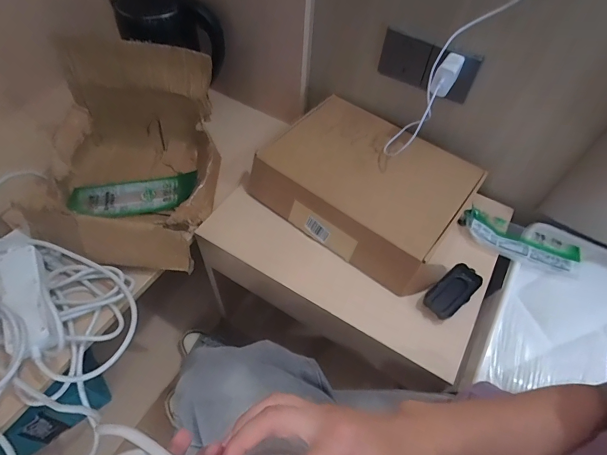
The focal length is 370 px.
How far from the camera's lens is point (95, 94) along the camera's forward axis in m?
0.673

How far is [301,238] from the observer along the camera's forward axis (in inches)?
26.66

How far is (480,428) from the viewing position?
30.9 cm

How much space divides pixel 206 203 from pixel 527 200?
619 mm

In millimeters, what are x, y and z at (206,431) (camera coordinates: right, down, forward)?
(-113, 238, 427)

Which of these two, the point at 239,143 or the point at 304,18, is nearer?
the point at 304,18

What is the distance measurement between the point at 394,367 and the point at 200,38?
2.317 ft

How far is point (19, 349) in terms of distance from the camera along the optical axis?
19.23 inches

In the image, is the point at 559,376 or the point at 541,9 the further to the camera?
the point at 559,376

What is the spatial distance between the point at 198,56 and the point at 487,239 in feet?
1.978

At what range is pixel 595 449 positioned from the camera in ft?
0.921

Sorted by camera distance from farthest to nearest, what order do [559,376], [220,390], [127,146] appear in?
[127,146]
[559,376]
[220,390]

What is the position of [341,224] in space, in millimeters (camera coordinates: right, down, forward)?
(64, -5, 622)

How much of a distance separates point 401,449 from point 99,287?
0.529m

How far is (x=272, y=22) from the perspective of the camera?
28.65 inches

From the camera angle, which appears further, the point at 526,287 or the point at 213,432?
the point at 526,287

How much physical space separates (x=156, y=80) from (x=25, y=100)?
287mm

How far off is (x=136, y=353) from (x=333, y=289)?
633 millimetres

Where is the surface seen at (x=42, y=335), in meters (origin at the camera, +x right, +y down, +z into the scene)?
(-0.362, 0.150, 0.508)

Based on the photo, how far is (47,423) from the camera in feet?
2.500

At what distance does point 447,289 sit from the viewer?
24.40 inches

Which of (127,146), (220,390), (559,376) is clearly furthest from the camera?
(127,146)

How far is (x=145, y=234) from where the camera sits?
56.9 centimetres
